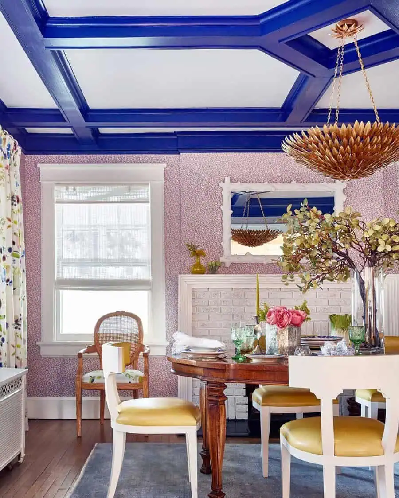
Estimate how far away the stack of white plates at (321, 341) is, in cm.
306.8
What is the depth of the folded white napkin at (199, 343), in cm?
294.1
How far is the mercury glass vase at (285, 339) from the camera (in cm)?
270.9
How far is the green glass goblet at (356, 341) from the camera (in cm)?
267.0
